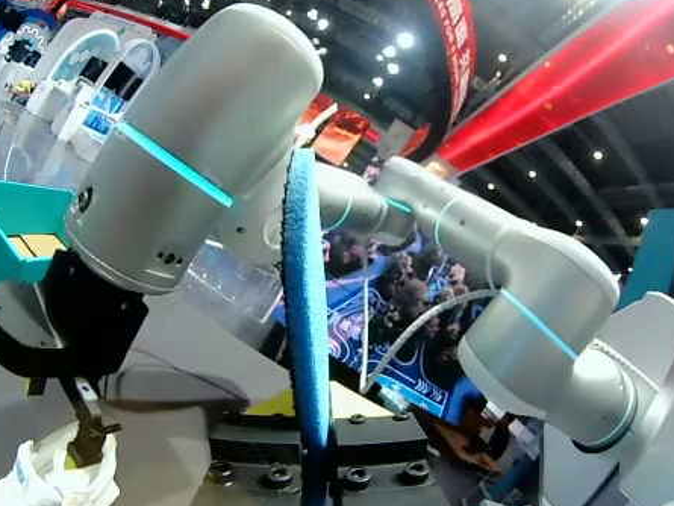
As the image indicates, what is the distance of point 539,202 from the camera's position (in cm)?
655.9

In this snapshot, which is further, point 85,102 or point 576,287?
point 85,102

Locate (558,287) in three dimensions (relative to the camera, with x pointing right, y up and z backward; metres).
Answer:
(0.209, -0.030, -0.250)

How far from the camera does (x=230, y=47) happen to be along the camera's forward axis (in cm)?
14.4

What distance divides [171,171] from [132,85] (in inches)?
235.32

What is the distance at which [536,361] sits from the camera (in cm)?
25.0

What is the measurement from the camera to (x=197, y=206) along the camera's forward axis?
0.551ft

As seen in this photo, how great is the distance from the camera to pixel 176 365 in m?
0.60

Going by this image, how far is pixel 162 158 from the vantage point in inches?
5.65

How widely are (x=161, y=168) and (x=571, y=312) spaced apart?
34.1 cm

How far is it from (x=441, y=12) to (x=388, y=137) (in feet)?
13.62

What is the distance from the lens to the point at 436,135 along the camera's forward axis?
5.63 m

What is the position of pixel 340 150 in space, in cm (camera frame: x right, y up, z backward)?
(7.3, 238.3, -722.2)

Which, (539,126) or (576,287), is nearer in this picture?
(576,287)

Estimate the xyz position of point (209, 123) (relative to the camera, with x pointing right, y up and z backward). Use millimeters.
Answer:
(-67, 69, -151)

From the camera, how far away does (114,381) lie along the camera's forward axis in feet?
1.40

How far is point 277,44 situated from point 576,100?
4572 millimetres

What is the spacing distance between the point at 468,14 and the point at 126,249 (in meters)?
4.74

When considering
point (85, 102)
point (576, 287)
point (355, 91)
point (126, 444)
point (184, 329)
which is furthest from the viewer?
point (355, 91)

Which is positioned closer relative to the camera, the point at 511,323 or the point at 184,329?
the point at 511,323

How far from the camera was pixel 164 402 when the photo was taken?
476mm

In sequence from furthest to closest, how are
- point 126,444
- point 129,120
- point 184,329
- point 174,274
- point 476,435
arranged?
1. point 476,435
2. point 184,329
3. point 126,444
4. point 174,274
5. point 129,120

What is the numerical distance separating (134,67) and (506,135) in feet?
20.84
